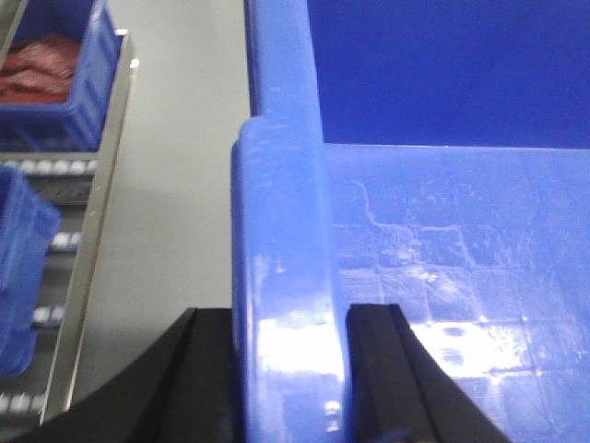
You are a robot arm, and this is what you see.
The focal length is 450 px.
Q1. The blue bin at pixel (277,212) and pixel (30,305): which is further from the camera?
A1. pixel (30,305)

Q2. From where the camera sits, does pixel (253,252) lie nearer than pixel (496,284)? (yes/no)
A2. yes

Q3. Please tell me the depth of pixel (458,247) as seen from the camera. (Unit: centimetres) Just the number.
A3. 29.8

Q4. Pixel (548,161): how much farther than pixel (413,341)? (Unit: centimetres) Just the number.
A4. 25.2

